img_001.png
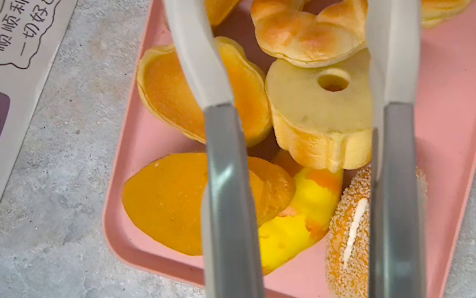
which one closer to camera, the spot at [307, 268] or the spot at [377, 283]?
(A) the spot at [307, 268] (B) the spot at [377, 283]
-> B
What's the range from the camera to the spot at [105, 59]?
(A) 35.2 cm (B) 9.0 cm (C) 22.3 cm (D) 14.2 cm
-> A
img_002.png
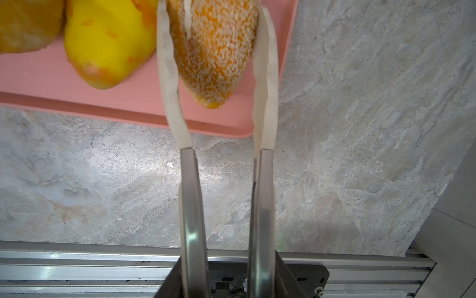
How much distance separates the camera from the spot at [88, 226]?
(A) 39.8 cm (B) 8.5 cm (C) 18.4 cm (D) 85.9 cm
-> C
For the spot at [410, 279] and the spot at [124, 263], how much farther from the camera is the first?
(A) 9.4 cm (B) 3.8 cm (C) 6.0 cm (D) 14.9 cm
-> A
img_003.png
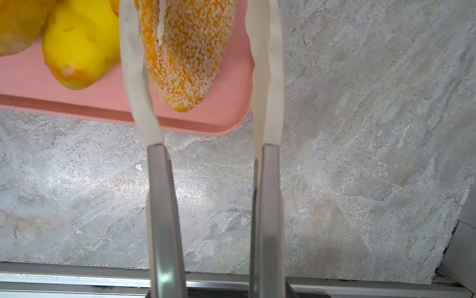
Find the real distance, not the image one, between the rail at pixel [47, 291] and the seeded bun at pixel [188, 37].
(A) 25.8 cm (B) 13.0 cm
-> A
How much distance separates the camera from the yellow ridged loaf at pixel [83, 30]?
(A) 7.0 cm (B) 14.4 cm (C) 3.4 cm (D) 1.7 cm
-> B
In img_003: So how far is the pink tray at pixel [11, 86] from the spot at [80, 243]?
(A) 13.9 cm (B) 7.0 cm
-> A
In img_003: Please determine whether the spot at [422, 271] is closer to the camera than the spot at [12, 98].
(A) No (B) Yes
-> A
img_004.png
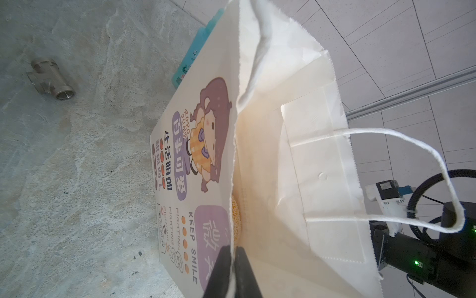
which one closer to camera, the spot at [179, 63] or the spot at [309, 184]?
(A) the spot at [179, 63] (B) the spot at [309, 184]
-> B
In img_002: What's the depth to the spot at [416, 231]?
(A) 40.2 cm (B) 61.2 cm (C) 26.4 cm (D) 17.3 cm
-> C
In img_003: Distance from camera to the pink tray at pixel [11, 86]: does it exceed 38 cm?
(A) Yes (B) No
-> B
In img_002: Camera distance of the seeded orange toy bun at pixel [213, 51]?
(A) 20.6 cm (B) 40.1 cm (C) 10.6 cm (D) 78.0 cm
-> C
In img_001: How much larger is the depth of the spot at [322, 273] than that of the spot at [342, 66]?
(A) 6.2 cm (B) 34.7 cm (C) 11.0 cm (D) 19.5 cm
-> A
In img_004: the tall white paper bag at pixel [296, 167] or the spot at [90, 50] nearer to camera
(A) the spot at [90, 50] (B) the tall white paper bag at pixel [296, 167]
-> B
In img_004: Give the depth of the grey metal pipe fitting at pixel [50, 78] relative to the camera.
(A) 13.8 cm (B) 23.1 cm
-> B
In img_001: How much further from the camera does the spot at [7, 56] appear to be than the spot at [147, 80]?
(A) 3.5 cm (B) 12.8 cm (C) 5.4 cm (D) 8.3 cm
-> C
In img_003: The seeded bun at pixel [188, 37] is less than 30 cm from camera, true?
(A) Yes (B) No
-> A
